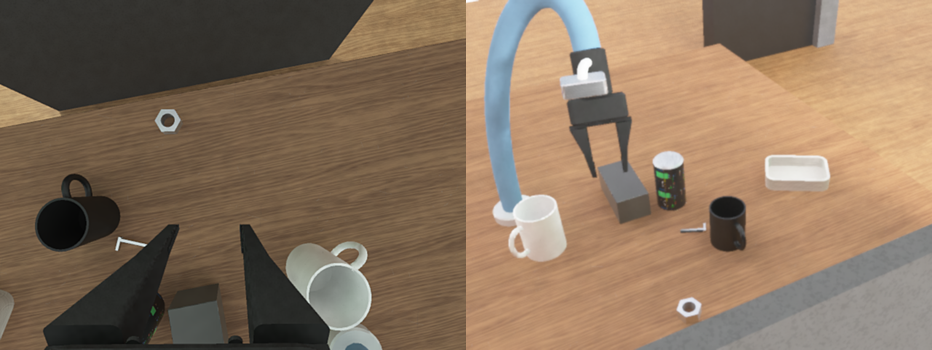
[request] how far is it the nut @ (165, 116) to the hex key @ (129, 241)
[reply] Around 22.6 cm
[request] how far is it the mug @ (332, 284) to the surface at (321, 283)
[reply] Around 2.0 cm
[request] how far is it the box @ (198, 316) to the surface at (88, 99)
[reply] Around 106.7 cm
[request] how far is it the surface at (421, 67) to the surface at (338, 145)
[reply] Around 21.6 cm
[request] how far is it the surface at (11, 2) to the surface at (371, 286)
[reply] Around 97.2 cm
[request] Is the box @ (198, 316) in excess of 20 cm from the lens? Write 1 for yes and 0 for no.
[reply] 1
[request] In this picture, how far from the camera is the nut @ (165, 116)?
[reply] Around 39.2 cm
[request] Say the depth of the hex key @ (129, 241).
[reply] Around 38.1 cm
